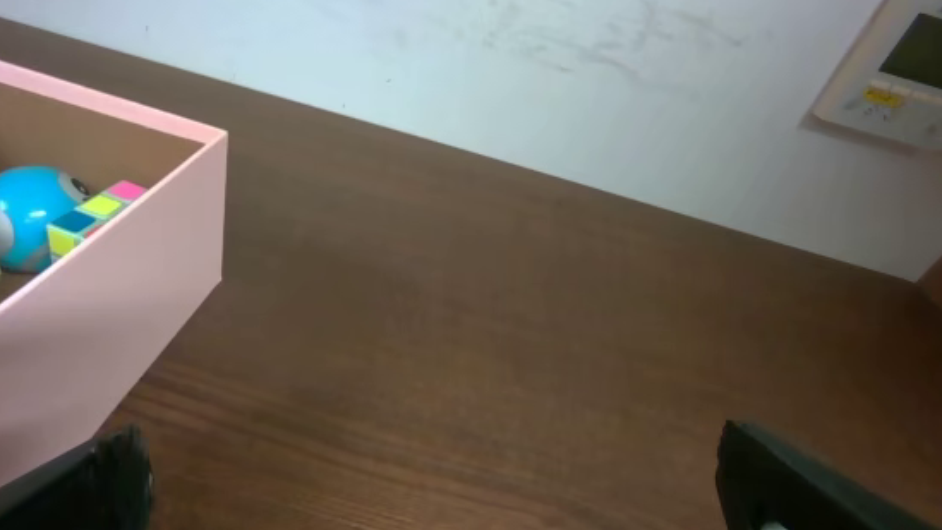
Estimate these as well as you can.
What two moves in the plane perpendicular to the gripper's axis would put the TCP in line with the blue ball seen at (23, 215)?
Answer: 0.206 m left / 0.031 m down
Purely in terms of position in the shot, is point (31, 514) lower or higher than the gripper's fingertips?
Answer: lower
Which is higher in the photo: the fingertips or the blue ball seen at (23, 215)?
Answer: the blue ball seen at (23, 215)
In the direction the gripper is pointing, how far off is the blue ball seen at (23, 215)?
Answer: 0.193 m
